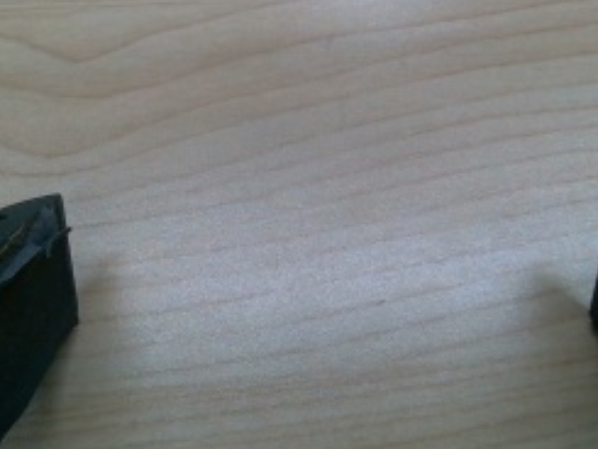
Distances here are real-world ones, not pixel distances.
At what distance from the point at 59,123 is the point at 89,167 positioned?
1.6cm

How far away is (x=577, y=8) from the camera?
0.514 ft

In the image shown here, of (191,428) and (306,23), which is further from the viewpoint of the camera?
(306,23)

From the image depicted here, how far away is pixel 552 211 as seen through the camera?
0.135 metres

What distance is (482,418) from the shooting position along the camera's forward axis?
118 mm

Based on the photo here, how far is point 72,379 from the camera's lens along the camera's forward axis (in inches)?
4.54

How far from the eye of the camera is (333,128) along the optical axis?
0.139 m

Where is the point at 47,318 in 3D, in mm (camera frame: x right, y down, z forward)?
(-40, 15, 83)

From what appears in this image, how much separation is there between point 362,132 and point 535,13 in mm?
67

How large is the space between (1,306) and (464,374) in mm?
95

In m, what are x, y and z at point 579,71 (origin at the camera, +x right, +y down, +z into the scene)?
(0.078, -0.043, 0.149)

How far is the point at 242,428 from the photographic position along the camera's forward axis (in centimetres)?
11.5

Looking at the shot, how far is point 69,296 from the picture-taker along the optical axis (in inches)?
3.57

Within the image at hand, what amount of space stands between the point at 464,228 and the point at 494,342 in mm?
28

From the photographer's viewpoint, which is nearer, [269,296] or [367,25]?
[269,296]

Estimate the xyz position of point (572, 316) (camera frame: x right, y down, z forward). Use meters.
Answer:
(0.064, 0.021, 0.126)

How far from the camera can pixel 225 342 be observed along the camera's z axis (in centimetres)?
12.0

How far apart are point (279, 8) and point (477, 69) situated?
2.30 inches

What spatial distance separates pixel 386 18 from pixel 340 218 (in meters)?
0.063

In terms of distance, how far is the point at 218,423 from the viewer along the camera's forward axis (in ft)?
0.377
